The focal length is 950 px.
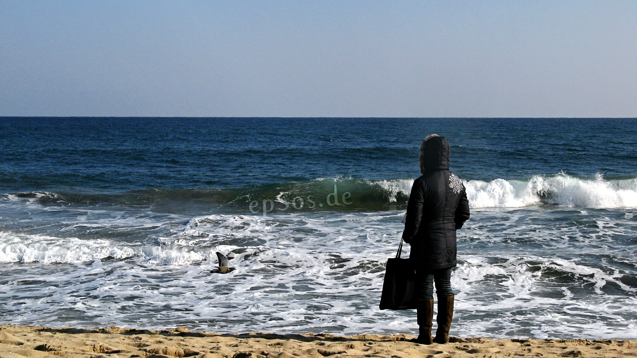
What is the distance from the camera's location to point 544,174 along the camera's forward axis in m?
41.2

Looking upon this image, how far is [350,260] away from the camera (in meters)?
16.0

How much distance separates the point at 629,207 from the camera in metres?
27.5

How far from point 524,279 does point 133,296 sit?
566 centimetres

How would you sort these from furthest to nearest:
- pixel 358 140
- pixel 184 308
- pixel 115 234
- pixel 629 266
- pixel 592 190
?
pixel 358 140, pixel 592 190, pixel 115 234, pixel 629 266, pixel 184 308

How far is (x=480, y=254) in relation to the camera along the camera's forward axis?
54.0ft

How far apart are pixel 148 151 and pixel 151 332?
177ft

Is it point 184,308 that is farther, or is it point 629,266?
point 629,266

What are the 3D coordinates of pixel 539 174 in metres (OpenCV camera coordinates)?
(9.56, -0.20, 40.87)

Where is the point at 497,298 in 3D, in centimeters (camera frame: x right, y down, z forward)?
(235, 156, 1241)

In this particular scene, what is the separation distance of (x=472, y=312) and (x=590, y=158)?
4558 centimetres

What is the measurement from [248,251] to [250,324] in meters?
6.66

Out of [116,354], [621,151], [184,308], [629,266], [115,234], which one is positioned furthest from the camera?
[621,151]

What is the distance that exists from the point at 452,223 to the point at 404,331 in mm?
2629

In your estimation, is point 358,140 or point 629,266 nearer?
point 629,266

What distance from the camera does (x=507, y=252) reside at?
16.8 metres

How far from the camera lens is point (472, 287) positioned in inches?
523

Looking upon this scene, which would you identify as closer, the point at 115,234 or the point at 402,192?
the point at 115,234

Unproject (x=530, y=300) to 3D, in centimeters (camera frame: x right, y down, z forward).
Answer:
(275, 158, 1224)

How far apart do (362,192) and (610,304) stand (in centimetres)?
2268

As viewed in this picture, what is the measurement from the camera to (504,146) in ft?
222

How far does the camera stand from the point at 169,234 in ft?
67.0

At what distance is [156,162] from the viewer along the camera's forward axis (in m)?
52.8
